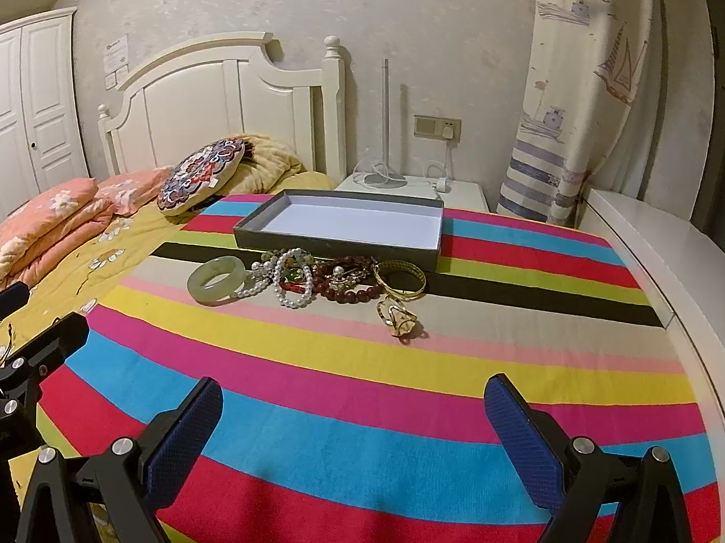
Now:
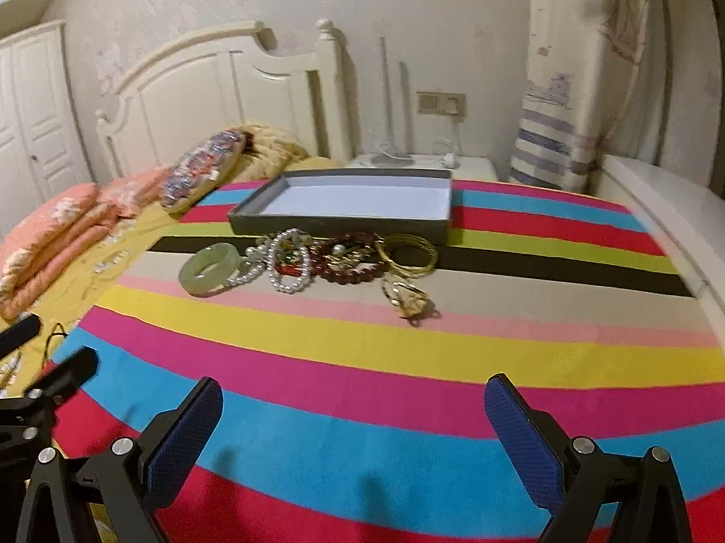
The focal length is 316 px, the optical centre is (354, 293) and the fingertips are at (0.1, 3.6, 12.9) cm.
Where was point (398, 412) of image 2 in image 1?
[394, 418]
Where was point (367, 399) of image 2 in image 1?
[366, 406]
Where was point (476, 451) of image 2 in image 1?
[467, 455]
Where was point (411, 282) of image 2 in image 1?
[403, 305]
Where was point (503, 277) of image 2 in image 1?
[486, 304]
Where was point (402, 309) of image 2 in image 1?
[394, 328]
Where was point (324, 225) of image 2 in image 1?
[329, 247]
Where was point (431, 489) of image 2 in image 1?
[428, 487]
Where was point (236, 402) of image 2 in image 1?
[244, 403]
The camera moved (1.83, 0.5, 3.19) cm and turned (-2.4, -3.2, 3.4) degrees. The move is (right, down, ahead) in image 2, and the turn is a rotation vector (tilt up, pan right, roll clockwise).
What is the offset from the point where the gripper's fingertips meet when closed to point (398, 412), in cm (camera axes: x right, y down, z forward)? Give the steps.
Same point in image 1: (394, 418)
Lens distortion: too large to triangulate
Depth ≈ 19.4 cm
Right of the camera ≈ 2.8 cm
Down from the camera ≈ 7.7 cm
From the fingertips = (right, down, depth) - fingertips = (2.8, 7.7, 19.4) - (0.1, 3.6, 12.9) = (2.7, 4.1, 6.5) cm
Between the fingers? no
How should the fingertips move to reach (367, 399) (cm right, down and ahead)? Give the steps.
Same point in image 1: (366, 406)
Lens distortion: small
With the camera's turn undone = (366, 406) rotated by (2.4, 3.2, -3.4) degrees = (390, 390)
Shift in x = 390 - 367 = 23 px
Pixels from centre = 390 - 354 = 36 px
Depth = (focal length × move right - pixels from centre × move ahead) / shift = (316 × 1.83 - 36 × 3.19) / 23 = (578.28 - 114.84) / 23 = 463.44 / 23 = 20.1 cm
Right of the camera ≈ 0.9 cm
Down from the camera ≈ 7.0 cm
From the fingertips = (right, down, depth) - fingertips = (0.9, 7.0, 20.1) - (0.1, 3.6, 12.9) = (0.8, 3.4, 7.2) cm
Between the fingers? no
